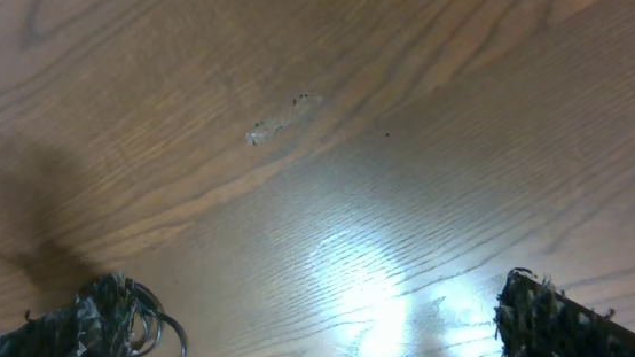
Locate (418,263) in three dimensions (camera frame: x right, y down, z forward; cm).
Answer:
(9.7, 8.1, 36.1)

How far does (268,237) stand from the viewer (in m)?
0.38

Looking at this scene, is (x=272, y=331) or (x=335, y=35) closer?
(x=335, y=35)

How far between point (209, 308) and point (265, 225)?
12.5 cm

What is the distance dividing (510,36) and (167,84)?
30.1 centimetres

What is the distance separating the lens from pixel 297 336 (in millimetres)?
403

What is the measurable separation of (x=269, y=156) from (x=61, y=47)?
0.23 metres

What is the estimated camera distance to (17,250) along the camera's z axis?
1.412ft

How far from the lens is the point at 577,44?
0.963 ft

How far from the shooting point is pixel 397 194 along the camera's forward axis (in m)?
0.35

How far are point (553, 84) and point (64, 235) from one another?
51.2cm

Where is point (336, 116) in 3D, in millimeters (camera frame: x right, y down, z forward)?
(17, -56, 335)

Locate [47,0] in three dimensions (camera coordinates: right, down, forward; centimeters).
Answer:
(-25.9, -17.0, 34.3)

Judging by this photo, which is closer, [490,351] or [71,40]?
[71,40]

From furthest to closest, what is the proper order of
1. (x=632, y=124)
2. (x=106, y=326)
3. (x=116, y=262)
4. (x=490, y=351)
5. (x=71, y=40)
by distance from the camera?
(x=116, y=262)
(x=490, y=351)
(x=71, y=40)
(x=632, y=124)
(x=106, y=326)

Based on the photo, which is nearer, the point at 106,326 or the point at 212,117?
the point at 106,326

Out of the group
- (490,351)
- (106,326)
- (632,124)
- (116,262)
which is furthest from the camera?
(116,262)

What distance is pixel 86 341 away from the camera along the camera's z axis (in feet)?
0.25

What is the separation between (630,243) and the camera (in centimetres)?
32.8

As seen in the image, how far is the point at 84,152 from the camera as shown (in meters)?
0.38

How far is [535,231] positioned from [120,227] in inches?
16.36

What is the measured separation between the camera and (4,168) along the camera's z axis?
0.40m

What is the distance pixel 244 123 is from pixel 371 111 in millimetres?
118
